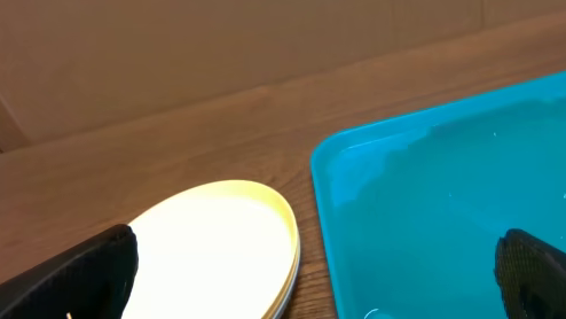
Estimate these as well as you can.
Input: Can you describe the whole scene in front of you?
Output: A bright blue container with raised edges is on the right, and a white, rounded, plate-like object is on the left. Both are on a brown surface, with a plain brown area behind them. The dark tips of your gripper show at the lower left and lower right.
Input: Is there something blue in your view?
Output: Yes, there is.
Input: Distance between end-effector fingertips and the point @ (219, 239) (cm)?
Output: 25.8
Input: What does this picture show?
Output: It shows a white, rounded, plate-like object next to a blue tray-like container on a brown surface, with dark gripper fingers at the lower corners.
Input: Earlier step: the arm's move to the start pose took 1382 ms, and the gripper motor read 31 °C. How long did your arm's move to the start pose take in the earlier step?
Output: The move to the start pose took 1382 ms.
